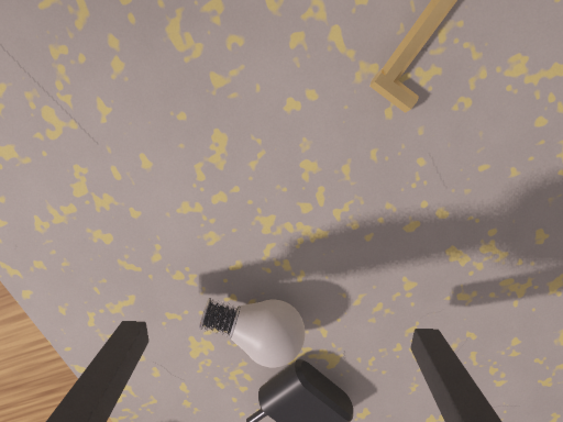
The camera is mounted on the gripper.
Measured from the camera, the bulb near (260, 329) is 5.1 in away.
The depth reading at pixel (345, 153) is 4.9 in.
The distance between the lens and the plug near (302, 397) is 5.9 in.
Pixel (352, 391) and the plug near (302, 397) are 1.3 in apart.
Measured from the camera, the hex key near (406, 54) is 4.2 in away.
